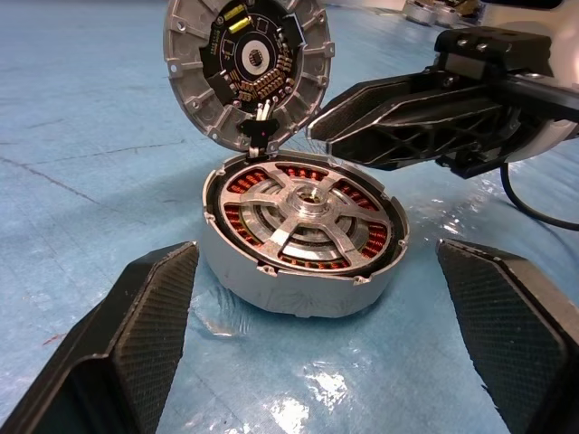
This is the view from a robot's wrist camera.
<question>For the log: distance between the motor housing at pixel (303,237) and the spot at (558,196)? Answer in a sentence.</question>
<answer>My estimate is 0.268 meters.</answer>
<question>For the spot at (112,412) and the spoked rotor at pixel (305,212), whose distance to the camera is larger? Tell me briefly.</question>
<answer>Probably the spoked rotor at pixel (305,212).</answer>
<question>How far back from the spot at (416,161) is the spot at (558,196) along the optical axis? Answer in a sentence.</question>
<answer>The gap is 0.154 meters.</answer>
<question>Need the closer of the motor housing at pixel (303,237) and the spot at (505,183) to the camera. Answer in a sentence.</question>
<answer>It looks like the motor housing at pixel (303,237) is nearer.</answer>
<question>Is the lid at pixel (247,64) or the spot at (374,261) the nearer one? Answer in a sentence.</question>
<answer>The nearer one is the spot at (374,261).</answer>
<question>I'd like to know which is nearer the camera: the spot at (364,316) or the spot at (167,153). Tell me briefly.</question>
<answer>Going with the spot at (364,316).</answer>
